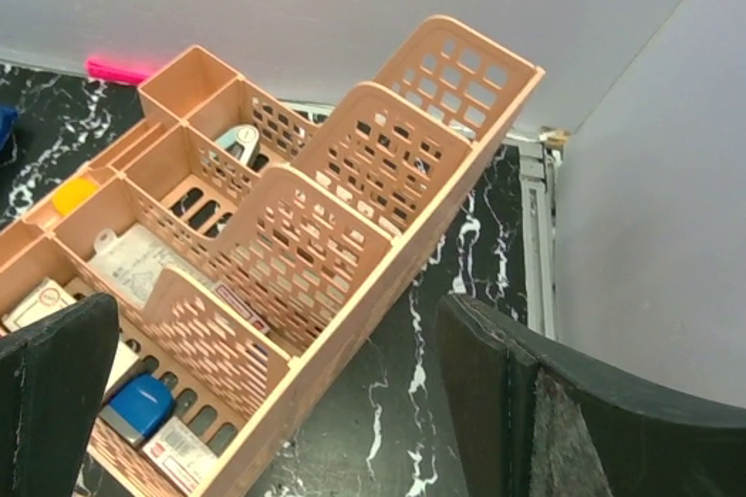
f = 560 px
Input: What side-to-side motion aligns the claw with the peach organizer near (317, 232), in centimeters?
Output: right: 1.6 centimeters
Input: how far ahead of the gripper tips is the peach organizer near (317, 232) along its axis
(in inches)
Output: ~5.2 inches
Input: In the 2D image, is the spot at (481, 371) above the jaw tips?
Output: no
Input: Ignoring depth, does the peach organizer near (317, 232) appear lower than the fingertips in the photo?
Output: no
